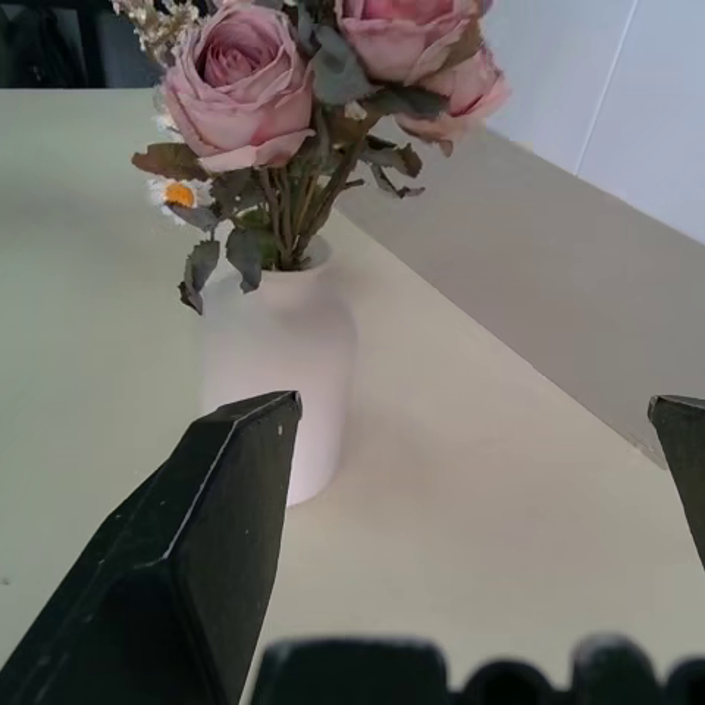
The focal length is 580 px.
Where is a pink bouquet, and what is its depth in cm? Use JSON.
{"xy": [278, 88], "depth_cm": 17.5}
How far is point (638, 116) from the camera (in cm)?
70.9
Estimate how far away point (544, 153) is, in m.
0.816
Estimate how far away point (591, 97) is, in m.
0.745
